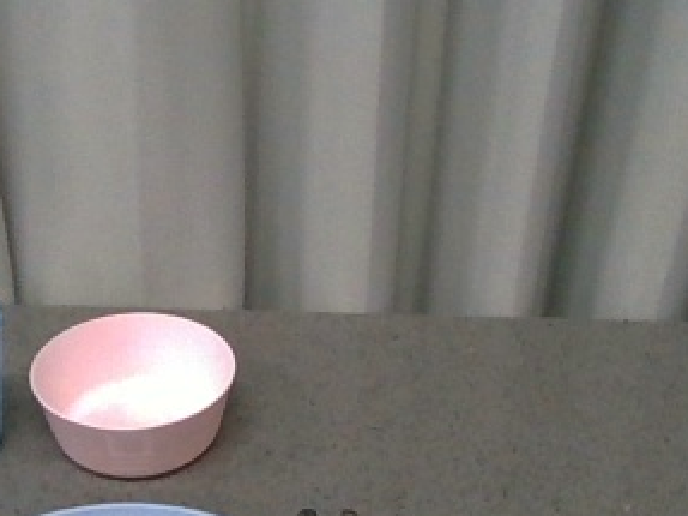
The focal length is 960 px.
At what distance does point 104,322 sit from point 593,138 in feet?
1.201

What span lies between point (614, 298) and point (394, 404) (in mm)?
218

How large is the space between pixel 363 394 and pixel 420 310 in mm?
156

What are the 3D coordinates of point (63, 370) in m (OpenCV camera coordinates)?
(-0.172, 0.069, 0.568)

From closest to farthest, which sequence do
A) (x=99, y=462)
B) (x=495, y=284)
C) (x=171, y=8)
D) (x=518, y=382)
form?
(x=99, y=462), (x=171, y=8), (x=518, y=382), (x=495, y=284)

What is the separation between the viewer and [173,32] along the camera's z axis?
0.603 meters

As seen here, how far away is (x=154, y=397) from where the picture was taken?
592 millimetres

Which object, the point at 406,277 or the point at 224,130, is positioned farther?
the point at 406,277

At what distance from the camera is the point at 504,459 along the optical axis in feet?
1.852

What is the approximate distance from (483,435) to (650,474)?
0.095 metres

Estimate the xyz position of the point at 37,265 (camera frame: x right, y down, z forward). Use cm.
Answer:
(-23.0, 0.5, 69.6)

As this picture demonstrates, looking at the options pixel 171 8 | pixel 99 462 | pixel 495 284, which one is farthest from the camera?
pixel 495 284

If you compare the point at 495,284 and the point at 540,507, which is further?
the point at 495,284

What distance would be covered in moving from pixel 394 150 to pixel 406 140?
16 millimetres

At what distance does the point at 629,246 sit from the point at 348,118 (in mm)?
227

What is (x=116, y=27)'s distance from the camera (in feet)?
1.954

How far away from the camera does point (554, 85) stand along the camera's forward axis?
647 mm

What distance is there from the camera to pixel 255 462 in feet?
1.793

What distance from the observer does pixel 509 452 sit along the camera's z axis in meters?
0.570

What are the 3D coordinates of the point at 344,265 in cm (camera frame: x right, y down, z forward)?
(-0.1, 0.6, 70.2)

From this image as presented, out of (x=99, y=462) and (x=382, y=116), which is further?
(x=382, y=116)

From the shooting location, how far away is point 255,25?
640mm

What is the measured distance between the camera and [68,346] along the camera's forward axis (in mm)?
572
